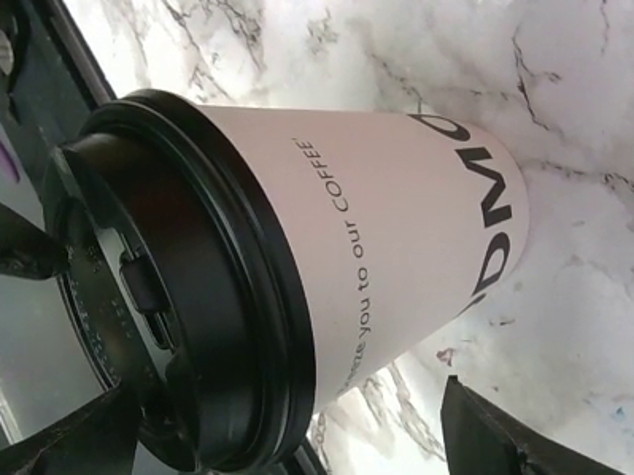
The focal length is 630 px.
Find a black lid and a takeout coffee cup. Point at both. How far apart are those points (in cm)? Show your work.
Black lid: at (185, 296), depth ≈ 11.0 cm
Takeout coffee cup: at (262, 253), depth ≈ 11.5 cm
Difference across the image ≈ 1.6 cm
Depth difference = 11.5 - 11.0 = 0.5 cm
Total distance = √(difference across the image² + depth difference²) = √(1.6² + 0.5²) = 1.7 cm
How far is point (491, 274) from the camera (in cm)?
18.2
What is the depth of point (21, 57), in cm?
43.9
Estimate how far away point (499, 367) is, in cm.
21.9
